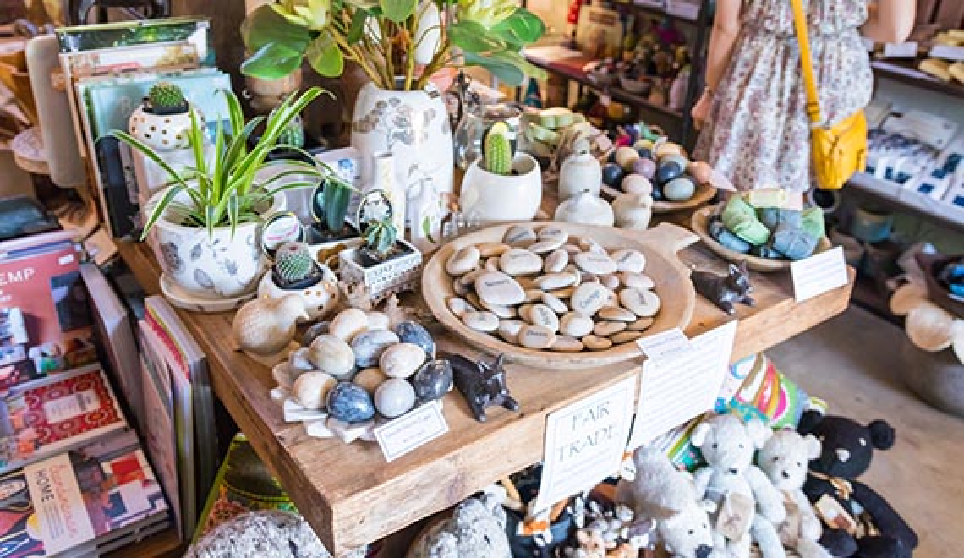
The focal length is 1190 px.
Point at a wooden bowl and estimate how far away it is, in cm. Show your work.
Position in the image: (607, 239)
Opposite edges: (428, 306), (689, 279)
Size in pixels = sqrt((689 - 428)^2 + (306 - 279)^2) = 262 px
Actual size: about 35.7 cm
Depth = focal length * actual size / size in pixels = 1190 * 35.7 / 262 = 162.1 cm
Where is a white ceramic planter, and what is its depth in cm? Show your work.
Position in the image: (210, 254)
Opposite edges: (154, 240), (264, 266)
Size in pixels = sqrt((264 - 154)^2 + (266 - 240)^2) = 113 px
Actual size: about 15.0 cm
Depth = focal length * actual size / size in pixels = 1190 * 15.0 / 113 = 158.0 cm
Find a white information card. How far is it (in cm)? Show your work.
Position in the image: (586, 442)
Opposite edges: (538, 508), (633, 377)
Size in pixels = sqrt((633 - 538)^2 + (508 - 377)^2) = 162 px
Actual size: about 20.8 cm
Depth = focal length * actual size / size in pixels = 1190 * 20.8 / 162 = 152.8 cm
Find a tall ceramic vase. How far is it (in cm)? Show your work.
Position in the image: (405, 134)
Opposite edges: (359, 93), (452, 186)
Size in pixels = sqrt((452 - 359)^2 + (186 - 93)^2) = 132 px
Actual size: about 19.4 cm
Depth = focal length * actual size / size in pixels = 1190 * 19.4 / 132 = 174.9 cm
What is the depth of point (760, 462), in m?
2.15
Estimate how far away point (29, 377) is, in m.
1.98
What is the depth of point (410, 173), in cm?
177.4
